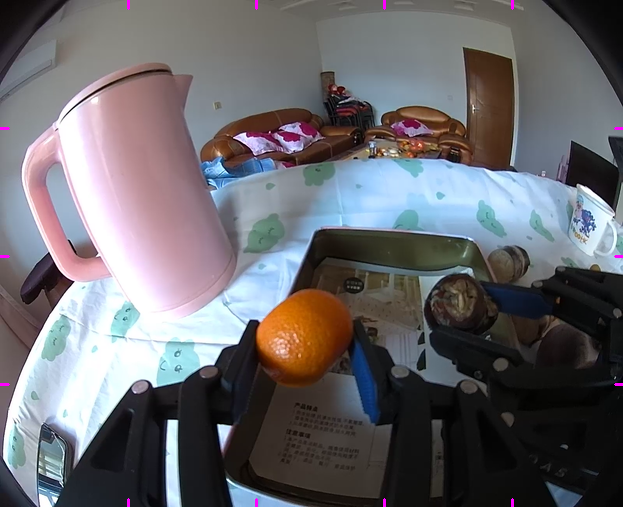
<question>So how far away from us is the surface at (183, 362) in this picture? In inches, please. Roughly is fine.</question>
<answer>7</answer>
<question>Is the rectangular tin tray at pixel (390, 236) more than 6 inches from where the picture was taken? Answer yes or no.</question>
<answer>Yes.</answer>
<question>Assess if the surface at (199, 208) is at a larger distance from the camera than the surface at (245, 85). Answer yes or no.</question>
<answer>No.</answer>
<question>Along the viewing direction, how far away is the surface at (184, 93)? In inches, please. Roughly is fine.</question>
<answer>6</answer>
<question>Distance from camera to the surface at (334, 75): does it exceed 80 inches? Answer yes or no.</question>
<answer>Yes.</answer>
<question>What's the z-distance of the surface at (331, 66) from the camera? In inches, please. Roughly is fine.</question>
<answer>127</answer>
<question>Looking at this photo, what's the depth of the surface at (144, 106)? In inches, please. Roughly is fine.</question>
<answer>5</answer>
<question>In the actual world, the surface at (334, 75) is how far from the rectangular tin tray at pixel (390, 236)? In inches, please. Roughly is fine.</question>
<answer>186</answer>
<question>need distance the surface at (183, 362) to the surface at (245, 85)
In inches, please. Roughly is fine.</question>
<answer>130</answer>
